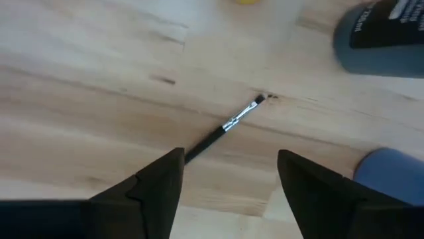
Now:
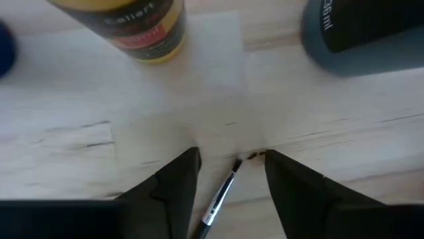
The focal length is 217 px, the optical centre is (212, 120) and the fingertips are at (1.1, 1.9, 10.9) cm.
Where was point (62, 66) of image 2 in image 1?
out of view
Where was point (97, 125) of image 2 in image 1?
[179, 25]
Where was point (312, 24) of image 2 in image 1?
[346, 25]
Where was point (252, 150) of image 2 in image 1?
[270, 92]
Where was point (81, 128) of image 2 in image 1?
[167, 23]
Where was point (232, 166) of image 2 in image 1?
[255, 98]
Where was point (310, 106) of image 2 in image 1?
[315, 80]
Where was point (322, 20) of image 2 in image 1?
[355, 24]
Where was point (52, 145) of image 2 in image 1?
[141, 25]
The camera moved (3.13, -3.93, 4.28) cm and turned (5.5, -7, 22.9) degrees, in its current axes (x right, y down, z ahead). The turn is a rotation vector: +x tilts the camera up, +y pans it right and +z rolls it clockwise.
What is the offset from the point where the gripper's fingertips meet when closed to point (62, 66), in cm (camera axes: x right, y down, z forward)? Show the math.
In image 1: out of view, so can't triangulate
Depth by eye: about 9.9 cm
Right of the camera = (x - centre x) * depth / focal length = (62 - 212) * 9.9 / 217 = -6.8 cm
Down from the camera = (y - centre y) * depth / focal length = (66 - 120) * 9.9 / 217 = -2.5 cm
Offset = (right, down, depth) - fingertips = (-6.8, -2.5, 9.9) - (1.1, 1.9, 10.9) = (-7.9, -4.4, -1.0) cm
If I closed now, would that point be between the fingertips? no
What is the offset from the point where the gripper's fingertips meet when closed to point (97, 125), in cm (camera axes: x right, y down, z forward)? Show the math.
In image 1: (179, 25)
Lens distortion: small
With the camera's turn undone = (179, 25) rotated by (-5.5, 7, -22.9) degrees = (177, 64)
Parallax in x = 177 - 97 = 80 px
Pixels from centre = 177 - 212 = -35 px
Depth = (focal length * move right - pixels from centre * move ahead) / parallax = (217 * 3.13 - (-35) * 4.28) / 80 = (679.21 - (-149.8)) / 80 = 829.01 / 80 = 10.4 cm
Right of the camera = (x - centre x) * depth / focal length = (97 - 212) * 10.4 / 217 = -5.5 cm
Down from the camera = (y - centre y) * depth / focal length = (125 - 120) * 10.4 / 217 = 0.2 cm
Offset = (right, down, depth) - fingertips = (-5.5, 0.2, 10.4) - (1.1, 1.9, 10.9) = (-6.6, -1.7, -0.5) cm
If I closed now, would that point be between the fingertips? no
